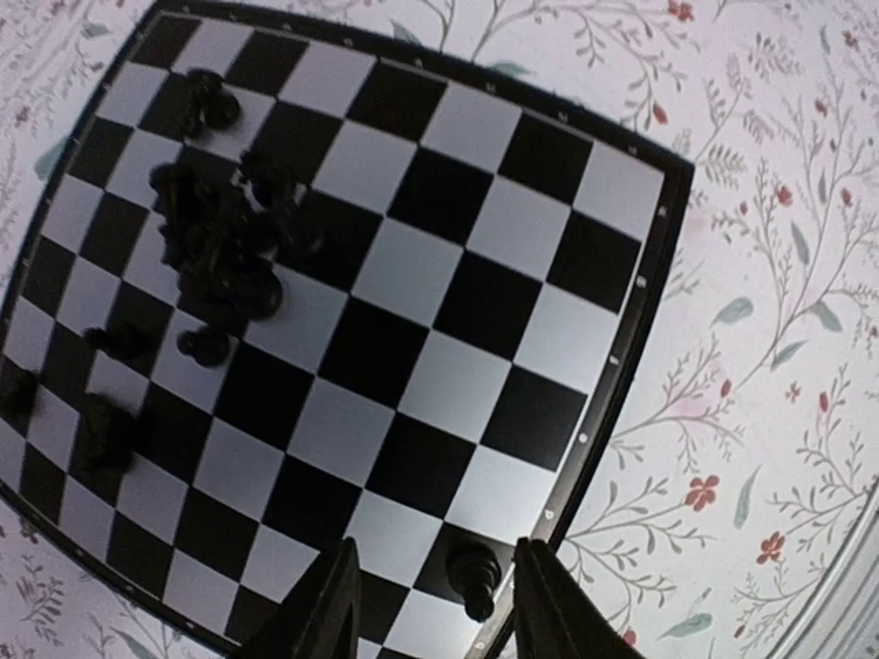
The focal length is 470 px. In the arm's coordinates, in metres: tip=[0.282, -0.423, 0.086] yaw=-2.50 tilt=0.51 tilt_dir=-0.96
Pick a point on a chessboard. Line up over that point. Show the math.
Chessboard: pixel (419, 404)
Going straight down, the gripper lands at: (434, 479)
Gap right in the picture ≈ -0.005 m
Gap up in the picture ≈ 0.028 m
Picture right, in the arm's axes = (cos(yaw), sin(yaw)) = (cos(-2.50), sin(-2.50)) = (-0.801, -0.598)
Picture up, in the arm's axes = (-sin(yaw), cos(yaw)) = (0.598, -0.801)
Move = gap right × picture right + gap up × picture up = -0.005 × (-0.801, -0.598) + 0.028 × (0.598, -0.801) = (0.021, -0.019) m
Target = tip + move = (0.282, -0.423) + (0.021, -0.019) = (0.303, -0.442) m
Distance to move = √(0.021² + (-0.019)²) = 0.028 m
Lined up before the move (within 0.02 m)? 0.028 ≥ 0.02, so no
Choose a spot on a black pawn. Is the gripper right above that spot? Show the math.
Black pawn: pixel (209, 346)
Going straight down, the gripper lands at: (434, 479)
Gap right in the picture ≈ -0.082 m
Gap up in the picture ≈ 0.047 m
Picture right, in the arm's axes = (cos(yaw), sin(yaw)) = (cos(-2.50), sin(-2.50)) = (-0.801, -0.598)
Picture up, in the arm's axes = (-sin(yaw), cos(yaw)) = (0.598, -0.801)
Move = gap right × picture right + gap up × picture up = -0.082 × (-0.801, -0.598) + 0.047 × (0.598, -0.801) = (0.094, 0.011) m
Target = tip + move = (0.282, -0.423) + (0.094, 0.011) = (0.376, -0.412) m
Distance to move = √(0.094² + 0.011²) = 0.095 m
Lined up (within 0.02 m)? 0.095 ≥ 0.02, so no
